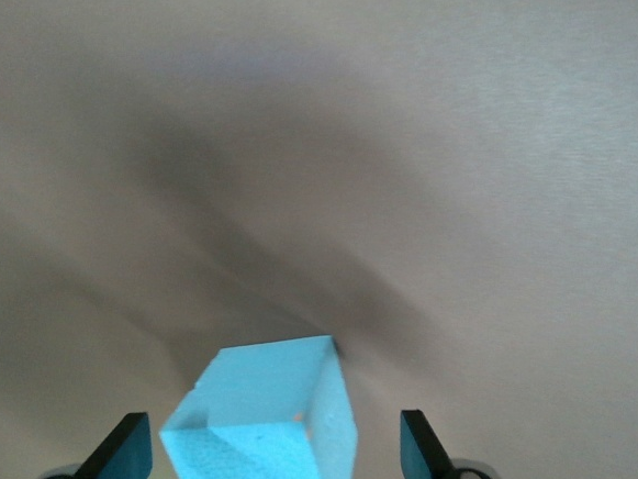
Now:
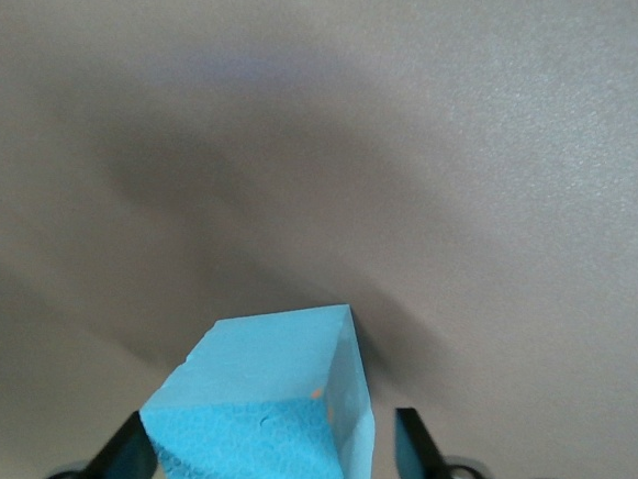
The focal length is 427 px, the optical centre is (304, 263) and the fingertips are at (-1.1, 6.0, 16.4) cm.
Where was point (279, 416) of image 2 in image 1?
[271, 435]
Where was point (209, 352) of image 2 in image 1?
[214, 379]
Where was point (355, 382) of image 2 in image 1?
[335, 401]
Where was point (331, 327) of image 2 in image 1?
[314, 357]
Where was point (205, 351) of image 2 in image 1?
[211, 378]
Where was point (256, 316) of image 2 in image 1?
[253, 346]
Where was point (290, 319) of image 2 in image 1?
[281, 348]
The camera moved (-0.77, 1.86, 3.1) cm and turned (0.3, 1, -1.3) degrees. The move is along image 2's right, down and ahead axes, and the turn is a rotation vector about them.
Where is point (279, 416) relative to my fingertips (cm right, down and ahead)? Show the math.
In image 1: (271, 435)
Lens distortion: small
Corrected for the turn = (271, 435) rotated by (-0.3, -1, 1.3) degrees = (259, 437)
Parallax in y = 437 - 416 = 21 px
Pixels from centre = 437 - 263 = 174 px
Depth = (focal length * move down - pixels from centre * move ahead) / parallax = (427 * 1.86 - 174 * 3.1) / 21 = (794.22 - 539.4) / 21 = 254.82 / 21 = 12.1 cm
Right of the camera = (x - centre x) * depth / focal length = (279 - 304) * 12.1 / 427 = -0.7 cm
Down from the camera = (y - centre y) * depth / focal length = (416 - 263) * 12.1 / 427 = 4.3 cm
Offset = (right, down, depth) - fingertips = (-0.7, 4.3, 12.1) - (-1.1, 6.0, 16.4) = (0.4, -1.7, -4.3) cm
Between the fingers? no
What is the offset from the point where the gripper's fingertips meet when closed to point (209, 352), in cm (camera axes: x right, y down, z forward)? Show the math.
In image 1: (214, 379)
Lens distortion: small
Corrected for the turn = (214, 379) rotated by (-0.3, -1, 1.3) degrees = (203, 380)
Parallax in y = 380 - 352 = 28 px
Pixels from centre = 380 - 263 = 117 px
Depth = (focal length * move down - pixels from centre * move ahead) / parallax = (427 * 1.86 - 117 * 3.1) / 28 = (794.22 - 362.7) / 28 = 431.52 / 28 = 15.4 cm
Right of the camera = (x - centre x) * depth / focal length = (209 - 304) * 15.4 / 427 = -3.4 cm
Down from the camera = (y - centre y) * depth / focal length = (352 - 263) * 15.4 / 427 = 3.2 cm
Offset = (right, down, depth) - fingertips = (-3.4, 3.2, 15.4) - (-1.1, 6.0, 16.4) = (-2.3, -2.8, -1.0) cm
Between the fingers? no
